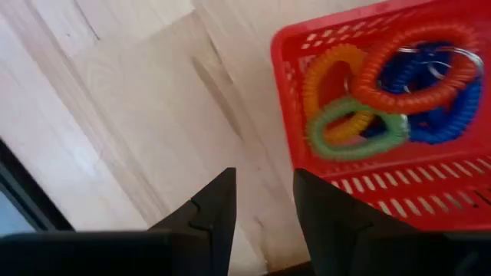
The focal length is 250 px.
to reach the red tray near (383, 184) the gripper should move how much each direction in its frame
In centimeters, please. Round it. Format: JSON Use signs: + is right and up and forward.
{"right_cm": 8, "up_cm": -3, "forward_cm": 4}
